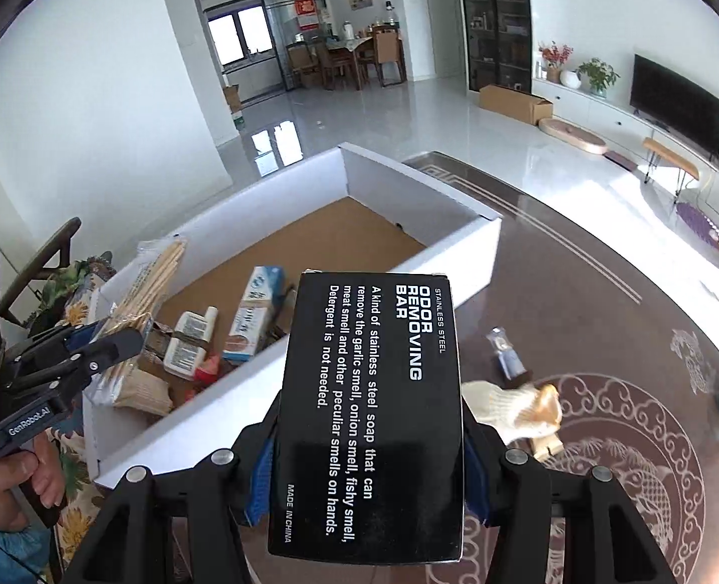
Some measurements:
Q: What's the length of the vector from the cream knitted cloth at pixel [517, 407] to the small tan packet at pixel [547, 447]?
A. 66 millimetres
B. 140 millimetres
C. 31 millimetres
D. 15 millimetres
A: A.
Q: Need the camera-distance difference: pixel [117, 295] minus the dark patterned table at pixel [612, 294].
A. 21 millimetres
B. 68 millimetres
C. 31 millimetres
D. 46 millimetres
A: B.
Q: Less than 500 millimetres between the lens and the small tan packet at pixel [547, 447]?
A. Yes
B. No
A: A.
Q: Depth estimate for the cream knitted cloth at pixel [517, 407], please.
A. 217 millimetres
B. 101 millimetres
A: A.
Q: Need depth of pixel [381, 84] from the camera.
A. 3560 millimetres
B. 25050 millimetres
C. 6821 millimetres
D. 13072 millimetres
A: A.
